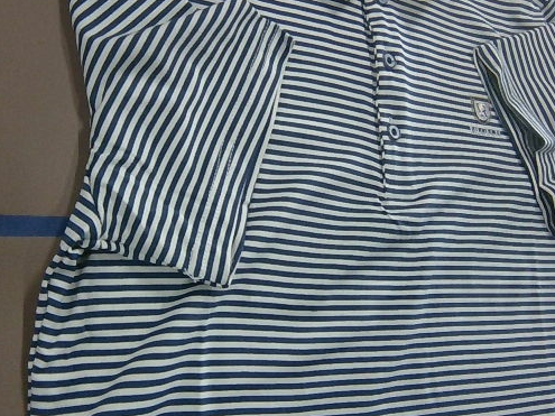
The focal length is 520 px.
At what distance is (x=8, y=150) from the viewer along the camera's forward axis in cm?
24.4

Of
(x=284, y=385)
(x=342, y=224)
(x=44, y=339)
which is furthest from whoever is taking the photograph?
(x=342, y=224)

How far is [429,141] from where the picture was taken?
378mm

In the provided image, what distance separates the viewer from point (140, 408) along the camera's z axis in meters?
0.253

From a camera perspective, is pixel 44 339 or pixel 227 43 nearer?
pixel 44 339

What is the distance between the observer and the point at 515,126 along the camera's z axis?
424 millimetres

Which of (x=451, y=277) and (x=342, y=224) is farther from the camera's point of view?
(x=451, y=277)

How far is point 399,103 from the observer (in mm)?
364

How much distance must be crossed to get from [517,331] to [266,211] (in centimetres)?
21.9

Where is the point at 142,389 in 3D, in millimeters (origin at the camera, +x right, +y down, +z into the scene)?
(-66, 90, 254)

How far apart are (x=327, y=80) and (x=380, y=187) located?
0.079 metres

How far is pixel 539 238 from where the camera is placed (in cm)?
42.2

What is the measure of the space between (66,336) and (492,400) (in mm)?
284

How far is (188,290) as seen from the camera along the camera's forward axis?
0.897ft

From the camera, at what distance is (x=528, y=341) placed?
394mm

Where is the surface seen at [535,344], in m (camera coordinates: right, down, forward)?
(0.190, 0.101, 0.397)

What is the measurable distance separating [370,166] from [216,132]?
0.109 meters

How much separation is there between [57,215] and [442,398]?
26.1 cm

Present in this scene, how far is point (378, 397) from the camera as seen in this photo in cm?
31.9

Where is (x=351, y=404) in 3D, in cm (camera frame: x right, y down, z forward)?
(4.3, 11.5, 30.9)

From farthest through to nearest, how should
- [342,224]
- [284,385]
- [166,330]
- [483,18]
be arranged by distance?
[483,18] → [342,224] → [284,385] → [166,330]

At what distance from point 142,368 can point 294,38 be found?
22.0 centimetres

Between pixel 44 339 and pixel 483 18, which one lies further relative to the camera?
pixel 483 18
